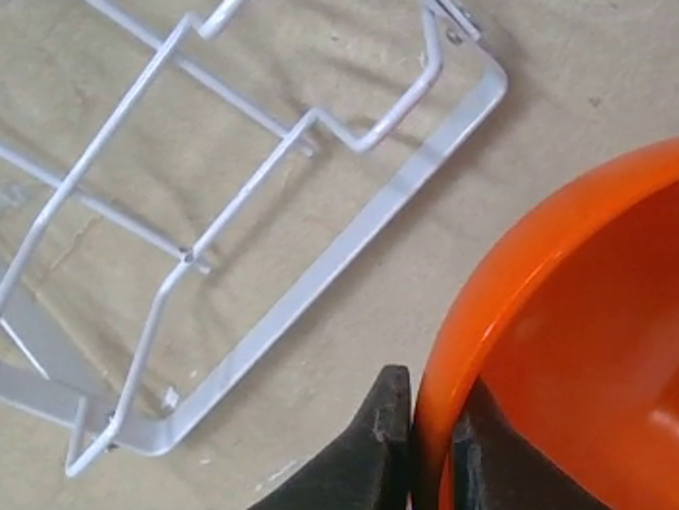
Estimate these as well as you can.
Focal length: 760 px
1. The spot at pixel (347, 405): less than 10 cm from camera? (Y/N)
N
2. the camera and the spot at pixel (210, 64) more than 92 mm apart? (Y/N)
Y
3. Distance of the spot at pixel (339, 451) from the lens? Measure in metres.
0.098 m
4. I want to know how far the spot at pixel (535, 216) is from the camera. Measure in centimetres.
12.0 cm
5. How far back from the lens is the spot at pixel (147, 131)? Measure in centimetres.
23.7 cm
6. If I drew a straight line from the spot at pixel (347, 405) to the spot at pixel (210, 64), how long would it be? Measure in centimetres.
10.5 cm
